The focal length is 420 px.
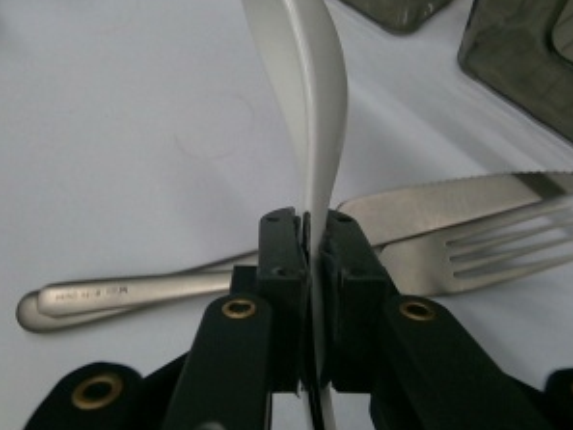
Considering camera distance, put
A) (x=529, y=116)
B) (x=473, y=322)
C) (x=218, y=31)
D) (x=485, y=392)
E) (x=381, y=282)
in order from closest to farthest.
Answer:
1. (x=485, y=392)
2. (x=381, y=282)
3. (x=473, y=322)
4. (x=529, y=116)
5. (x=218, y=31)

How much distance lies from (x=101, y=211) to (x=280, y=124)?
90 mm

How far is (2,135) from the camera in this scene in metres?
0.216

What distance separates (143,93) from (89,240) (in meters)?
0.082

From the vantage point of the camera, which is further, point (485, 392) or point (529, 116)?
point (529, 116)

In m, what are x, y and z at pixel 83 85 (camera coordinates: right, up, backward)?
(-0.111, 0.071, -0.223)

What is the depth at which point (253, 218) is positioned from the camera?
0.566 feet

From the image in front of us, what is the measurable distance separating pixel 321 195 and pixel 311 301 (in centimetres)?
2.4

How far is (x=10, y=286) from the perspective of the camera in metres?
0.175

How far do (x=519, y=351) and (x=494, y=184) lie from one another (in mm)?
61

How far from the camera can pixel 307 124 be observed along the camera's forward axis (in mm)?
96

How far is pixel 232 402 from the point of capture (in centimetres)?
5.0

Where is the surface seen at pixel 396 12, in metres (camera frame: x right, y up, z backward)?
(0.050, 0.093, -0.195)

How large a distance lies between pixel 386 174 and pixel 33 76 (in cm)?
20.7

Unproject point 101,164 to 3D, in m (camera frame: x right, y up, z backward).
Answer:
(-0.089, 0.024, -0.197)

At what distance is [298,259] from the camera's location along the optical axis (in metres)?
0.081

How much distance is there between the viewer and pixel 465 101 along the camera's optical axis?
18.2 centimetres

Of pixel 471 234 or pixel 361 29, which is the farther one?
pixel 361 29

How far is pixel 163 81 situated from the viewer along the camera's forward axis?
0.215m

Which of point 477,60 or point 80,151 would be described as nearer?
point 477,60

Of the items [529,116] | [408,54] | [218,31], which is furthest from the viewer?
[218,31]

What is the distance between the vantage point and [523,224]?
15.5 cm

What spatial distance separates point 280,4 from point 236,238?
0.093m
